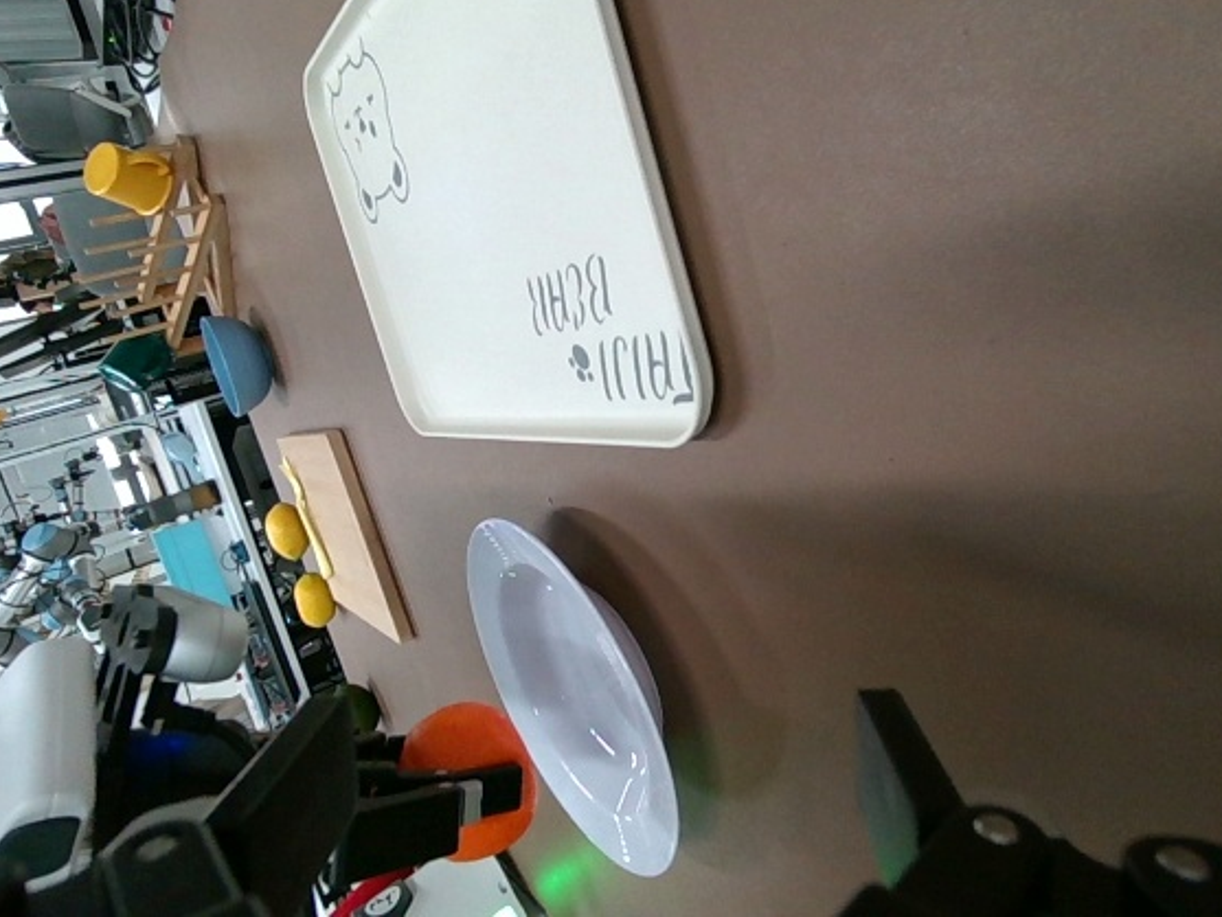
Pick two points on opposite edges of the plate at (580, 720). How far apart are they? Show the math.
Actual span ≈ 21.0 cm
Edge pixels: (485, 520), (672, 863)
Span in the image = √((672 − 485)² + (863 − 520)²) = 391 px
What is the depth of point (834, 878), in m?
0.378
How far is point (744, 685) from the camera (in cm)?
38.9
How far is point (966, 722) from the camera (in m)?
0.282
